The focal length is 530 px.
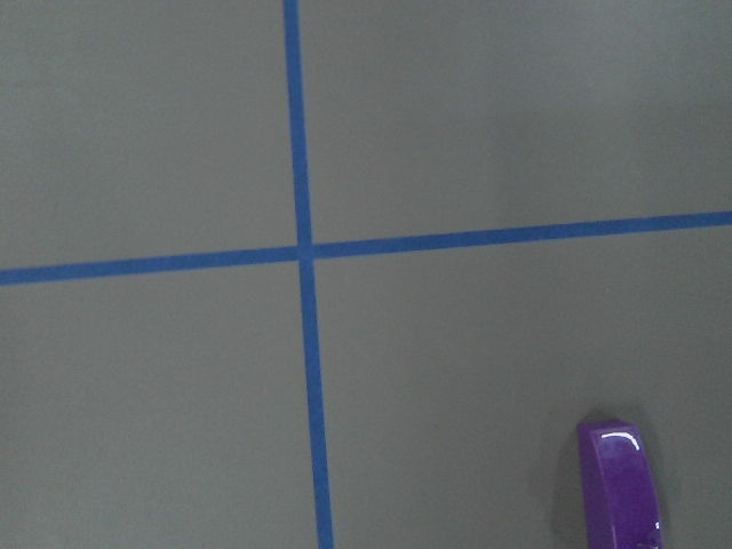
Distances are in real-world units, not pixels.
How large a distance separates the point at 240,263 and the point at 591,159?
24.9 cm

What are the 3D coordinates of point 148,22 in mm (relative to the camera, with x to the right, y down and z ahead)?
(-145, -170, 353)

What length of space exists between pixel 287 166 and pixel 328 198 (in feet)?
0.11

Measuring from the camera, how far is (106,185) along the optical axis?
348 millimetres

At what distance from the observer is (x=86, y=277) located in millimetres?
344

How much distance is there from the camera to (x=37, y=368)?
0.34 m

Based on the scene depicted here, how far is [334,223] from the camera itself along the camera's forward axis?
355 mm

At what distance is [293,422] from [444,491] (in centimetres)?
10.9

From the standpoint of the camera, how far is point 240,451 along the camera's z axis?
1.132 ft

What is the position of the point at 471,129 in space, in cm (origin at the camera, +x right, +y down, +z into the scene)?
(7.2, -10.1, 36.3)

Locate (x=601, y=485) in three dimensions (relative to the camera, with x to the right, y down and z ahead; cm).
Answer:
(14.5, 12.9, 32.9)

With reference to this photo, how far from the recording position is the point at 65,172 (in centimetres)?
34.7

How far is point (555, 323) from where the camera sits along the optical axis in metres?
0.36

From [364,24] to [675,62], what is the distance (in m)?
0.22

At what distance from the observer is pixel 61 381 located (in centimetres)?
34.1

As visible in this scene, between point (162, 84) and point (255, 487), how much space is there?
0.27 m

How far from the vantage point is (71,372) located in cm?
34.1

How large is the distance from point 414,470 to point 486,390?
0.07 metres
